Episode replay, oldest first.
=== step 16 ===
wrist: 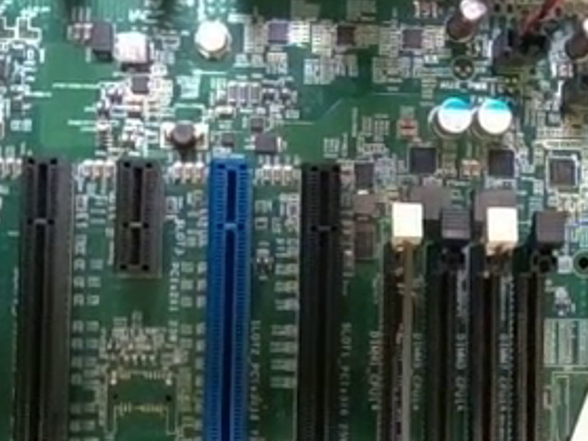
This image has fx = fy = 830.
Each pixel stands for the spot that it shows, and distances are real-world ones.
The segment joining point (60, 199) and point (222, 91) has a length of 4.4 cm.
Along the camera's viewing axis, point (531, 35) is 17.9 cm out.
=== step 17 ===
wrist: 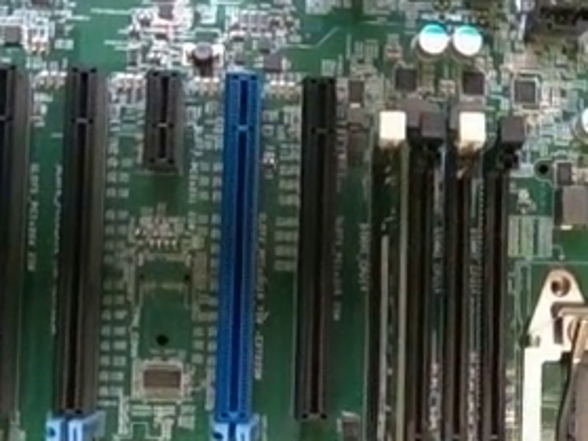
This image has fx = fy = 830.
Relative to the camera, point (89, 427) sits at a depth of 20.7 cm.
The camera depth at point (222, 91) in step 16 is 19.6 cm.
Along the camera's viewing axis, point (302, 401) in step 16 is 18.5 cm out.
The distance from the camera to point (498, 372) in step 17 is 22.0 cm.
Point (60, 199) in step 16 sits 18.6 cm from the camera.
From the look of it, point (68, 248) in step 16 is 18.9 cm from the camera.
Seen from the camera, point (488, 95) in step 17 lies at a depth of 23.0 cm.
